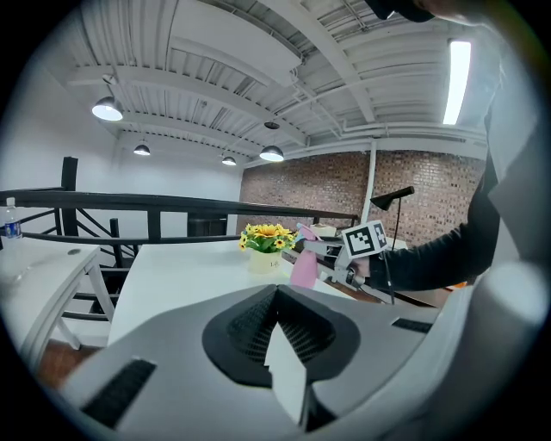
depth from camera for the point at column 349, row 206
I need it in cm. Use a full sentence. The distance between the lens and the point at column 349, row 206 is 290.9 cm.
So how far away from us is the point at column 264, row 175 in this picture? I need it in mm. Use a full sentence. Along the camera's viewing axis, the point at column 264, row 175 is 4925 mm out.
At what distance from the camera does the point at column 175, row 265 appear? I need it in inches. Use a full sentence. Looking through the camera, the point at column 175, row 265 is about 16.4 in away.
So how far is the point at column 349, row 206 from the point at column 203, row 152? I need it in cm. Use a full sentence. The real-world distance between the point at column 349, row 206 and the point at column 203, row 152 is approximately 542.6 cm.
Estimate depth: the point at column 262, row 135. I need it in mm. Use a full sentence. The point at column 262, row 135 has a depth from the camera of 3628 mm.
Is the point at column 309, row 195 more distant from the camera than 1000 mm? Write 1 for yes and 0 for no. 1
